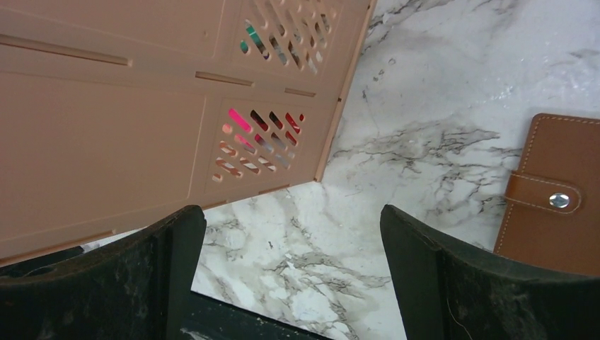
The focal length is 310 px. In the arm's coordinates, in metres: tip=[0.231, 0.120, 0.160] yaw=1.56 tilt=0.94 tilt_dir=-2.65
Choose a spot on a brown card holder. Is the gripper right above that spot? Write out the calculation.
Brown card holder: at (548, 234)
Spot straight below the gripper: (389, 180)
Gap right in the picture: about 0.111 m
Gap up in the picture: about -0.027 m
Picture right, in the arm's axes = (cos(yaw), sin(yaw)) = (cos(1.56), sin(1.56)) = (0.011, 1.000)
Picture up, in the arm's axes = (-sin(yaw), cos(yaw)) = (-1.000, 0.011)
Move = gap right * picture right + gap up * picture up = 0.111 * (0.011, 1.000) + (-0.027) * (-1.000, 0.011) = (0.028, 0.111) m
Goal = tip + move = (0.231, 0.120) + (0.028, 0.111) = (0.259, 0.231) m
Length of the move = sqrt(0.028^2 + 0.111^2) = 0.114 m
Lined up (within 0.02 m)? 0.114 >= 0.02, so no
